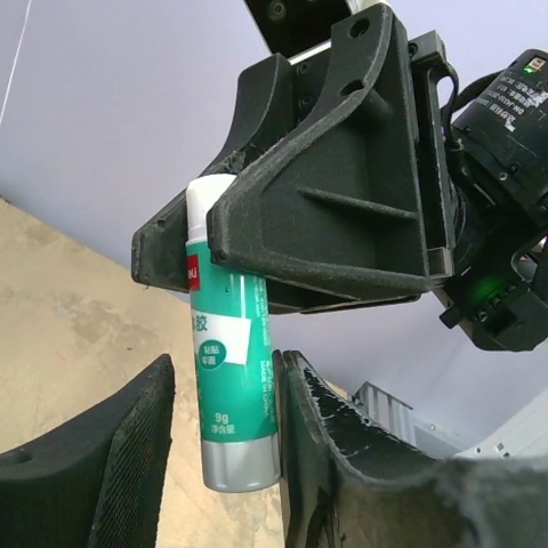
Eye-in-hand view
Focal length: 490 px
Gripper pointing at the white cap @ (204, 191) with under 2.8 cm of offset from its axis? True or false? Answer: false
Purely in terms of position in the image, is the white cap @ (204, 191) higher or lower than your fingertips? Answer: higher
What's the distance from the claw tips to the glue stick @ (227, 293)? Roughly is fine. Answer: 4 cm
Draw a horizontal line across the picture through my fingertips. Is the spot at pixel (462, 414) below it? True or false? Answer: true
